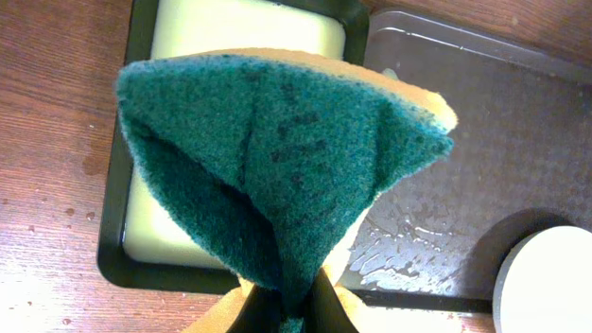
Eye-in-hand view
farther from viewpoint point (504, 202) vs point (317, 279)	Point (504, 202)
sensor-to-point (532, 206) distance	365 mm
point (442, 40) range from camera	324 mm
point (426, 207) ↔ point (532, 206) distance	145 mm
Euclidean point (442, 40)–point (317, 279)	331 mm
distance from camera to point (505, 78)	345 mm
